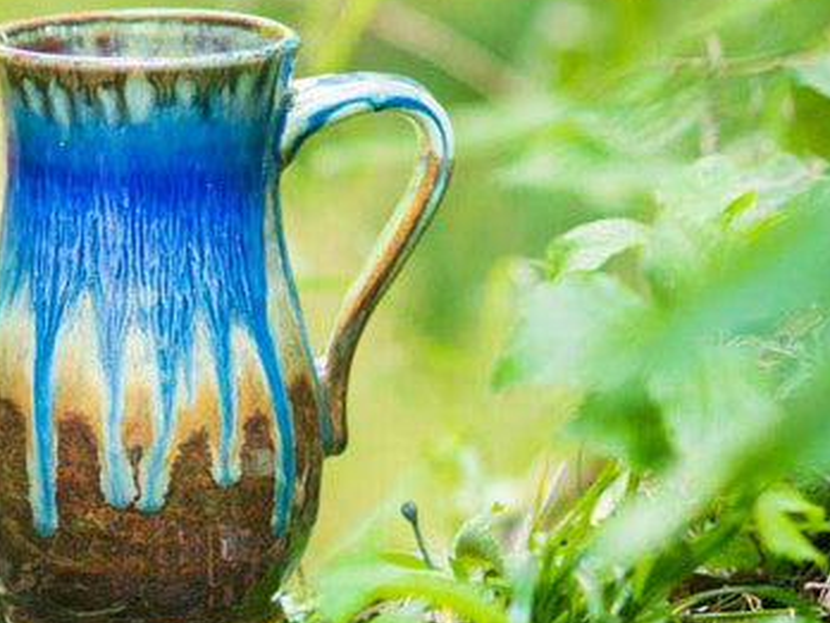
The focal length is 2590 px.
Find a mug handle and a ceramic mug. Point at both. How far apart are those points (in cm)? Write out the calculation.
Mug handle: pixel (404, 220), depth ≈ 58.8 cm
Ceramic mug: pixel (160, 325), depth ≈ 55.8 cm
Offset across the image ≈ 6.0 cm
Depth offset = 58.8 − 55.8 = 3.0 cm
Straight-line distance = √(offset across the image² + depth offset²) = √(6.0² + 3.0²) = 6.7 cm
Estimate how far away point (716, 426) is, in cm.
47.3
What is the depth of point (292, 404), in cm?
57.2
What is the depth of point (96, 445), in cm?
55.8
